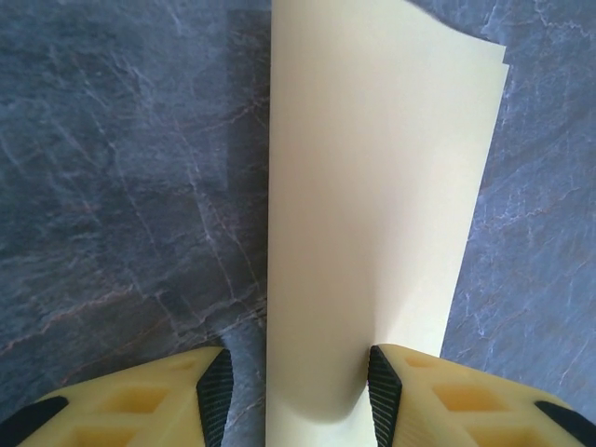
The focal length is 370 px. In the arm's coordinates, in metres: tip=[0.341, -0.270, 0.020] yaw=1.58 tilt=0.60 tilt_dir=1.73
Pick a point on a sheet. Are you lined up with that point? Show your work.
Sheet: pixel (372, 206)
Where the gripper would land if lowered vertically: (287, 349)
Error right in the picture: about 0.028 m
Error up in the picture: about 0.035 m
Picture right, in the arm's axes = (cos(yaw), sin(yaw)) = (cos(1.58), sin(1.58)) = (-0.009, 1.000)
Picture up, in the arm's axes = (-sin(yaw), cos(yaw)) = (-1.000, -0.009)
Move = error right * picture right + error up * picture up = 0.028 * (-0.009, 1.000) + 0.035 * (-1.000, -0.009) = (-0.035, 0.028) m
Target = tip + move = (0.341, -0.270) + (-0.035, 0.028) = (0.306, -0.242) m
Distance to move = sqrt((-0.035)^2 + 0.028^2) = 0.045 m
Lined up (within 0.02 m)? 0.045 >= 0.02, so no
